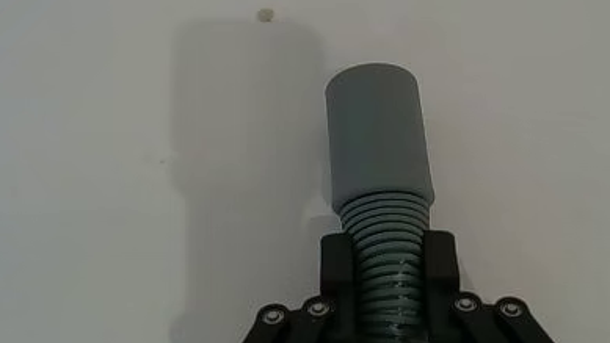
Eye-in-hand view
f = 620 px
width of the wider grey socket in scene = 1.1 inches
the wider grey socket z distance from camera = 6.7 inches
